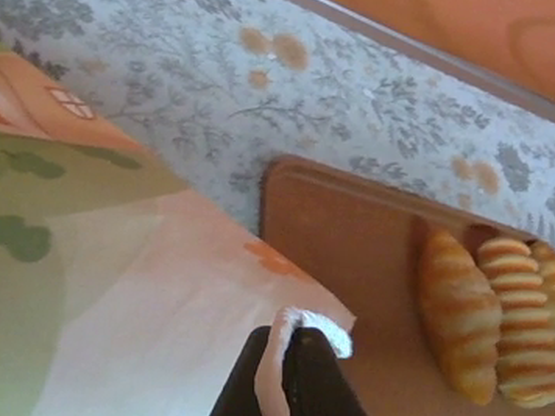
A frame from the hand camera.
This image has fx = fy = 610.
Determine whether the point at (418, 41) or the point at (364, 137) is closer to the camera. the point at (364, 137)
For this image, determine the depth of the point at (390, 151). about 577 millimeters
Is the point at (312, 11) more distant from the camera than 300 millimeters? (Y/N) Y
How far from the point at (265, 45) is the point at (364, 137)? about 124 millimeters
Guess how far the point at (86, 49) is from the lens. about 428 millimeters
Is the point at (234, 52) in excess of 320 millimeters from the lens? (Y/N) Y
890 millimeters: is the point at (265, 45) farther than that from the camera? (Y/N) N
